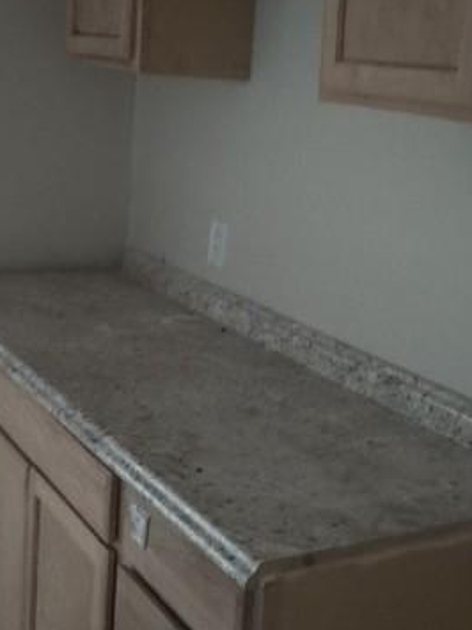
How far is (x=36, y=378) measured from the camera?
2028 mm

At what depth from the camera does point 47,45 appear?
2.88 meters

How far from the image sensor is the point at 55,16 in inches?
113

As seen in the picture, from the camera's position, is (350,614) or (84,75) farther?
(84,75)

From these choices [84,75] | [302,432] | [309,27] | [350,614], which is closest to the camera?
[350,614]

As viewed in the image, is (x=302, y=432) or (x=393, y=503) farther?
(x=302, y=432)

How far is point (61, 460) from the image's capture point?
6.46 ft

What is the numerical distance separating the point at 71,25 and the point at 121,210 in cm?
62

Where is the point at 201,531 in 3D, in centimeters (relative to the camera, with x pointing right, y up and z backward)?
(-5, -30, -144)

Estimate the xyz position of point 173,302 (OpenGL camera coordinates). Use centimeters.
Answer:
(-17, 3, -275)

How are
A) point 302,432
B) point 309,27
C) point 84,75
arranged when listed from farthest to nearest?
point 84,75
point 309,27
point 302,432

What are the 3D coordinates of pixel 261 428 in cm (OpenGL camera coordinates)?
(5, -20, -182)

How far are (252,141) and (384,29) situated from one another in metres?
0.91

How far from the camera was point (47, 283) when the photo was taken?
2.84 meters

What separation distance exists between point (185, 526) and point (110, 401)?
48 cm

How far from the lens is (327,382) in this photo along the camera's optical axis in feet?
6.97

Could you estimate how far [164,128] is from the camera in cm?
287

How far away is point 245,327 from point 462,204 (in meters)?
0.77

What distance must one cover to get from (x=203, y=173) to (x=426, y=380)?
1.01 meters

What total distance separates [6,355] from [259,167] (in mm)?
728

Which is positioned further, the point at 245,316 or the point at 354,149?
the point at 245,316

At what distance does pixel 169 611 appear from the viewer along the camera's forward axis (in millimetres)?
1596

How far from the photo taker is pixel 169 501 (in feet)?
5.01
